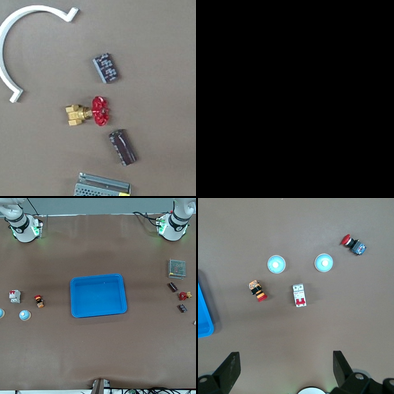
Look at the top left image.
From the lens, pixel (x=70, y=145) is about 65.0 cm away.
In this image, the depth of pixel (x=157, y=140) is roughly 63.3 cm.
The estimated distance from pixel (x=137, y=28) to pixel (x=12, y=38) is 22.5 cm.
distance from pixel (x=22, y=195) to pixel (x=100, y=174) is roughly 15.9 cm
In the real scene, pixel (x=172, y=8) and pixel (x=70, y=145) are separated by 30.6 cm, point to point.
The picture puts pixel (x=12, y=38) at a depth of 63.4 cm.
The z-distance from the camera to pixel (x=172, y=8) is 60.1 cm.
